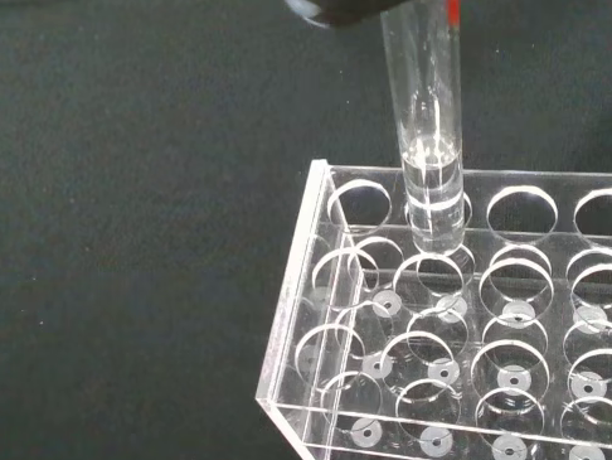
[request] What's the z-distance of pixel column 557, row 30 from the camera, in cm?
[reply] Depth: 34.5 centimeters.
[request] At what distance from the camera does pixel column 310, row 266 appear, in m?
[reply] Roughly 0.228 meters from the viewpoint.
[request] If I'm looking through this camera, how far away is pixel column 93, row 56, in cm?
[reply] 40.2 centimeters from the camera.
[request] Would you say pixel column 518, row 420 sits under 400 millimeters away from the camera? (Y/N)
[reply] Y.
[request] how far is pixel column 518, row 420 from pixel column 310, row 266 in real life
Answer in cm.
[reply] Roughly 9.2 centimeters.
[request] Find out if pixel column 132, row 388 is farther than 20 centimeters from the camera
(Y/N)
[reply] Y.
